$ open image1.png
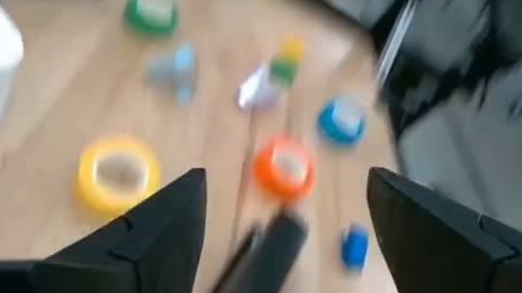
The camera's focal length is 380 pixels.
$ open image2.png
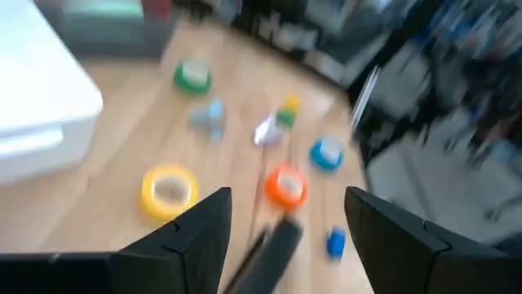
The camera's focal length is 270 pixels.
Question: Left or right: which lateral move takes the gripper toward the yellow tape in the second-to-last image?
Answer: left

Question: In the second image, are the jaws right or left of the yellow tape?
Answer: right

